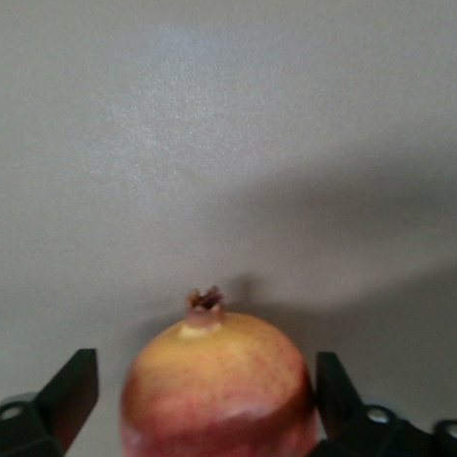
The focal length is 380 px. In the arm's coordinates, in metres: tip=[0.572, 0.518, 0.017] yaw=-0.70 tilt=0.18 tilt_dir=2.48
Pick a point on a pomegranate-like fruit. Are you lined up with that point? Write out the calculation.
Pomegranate-like fruit: at (217, 387)
Spot straight below the gripper: (209, 361)
Gap right in the image: about 0.012 m
Gap up in the image: about 0.010 m (measured parallel to the ground, though from here the point appears below the landing spot)
Image right, in the arm's axes = (cos(yaw), sin(yaw)) = (cos(-0.70), sin(-0.70)) = (0.765, -0.644)
Image up, in the arm's axes = (-sin(yaw), cos(yaw)) = (0.644, 0.765)
Move = gap right * image right + gap up * image up = 0.012 * (0.765, -0.644) + 0.010 * (0.644, 0.765) = (0.016, 0.000) m
Goal = tip + move = (0.572, 0.518) + (0.016, 0.000) = (0.588, 0.518) m
Length of the move = sqrt(0.016^2 + 0.000^2) = 0.016 m
Lined up (within 0.02 m)? 0.016 < 0.02, so yes
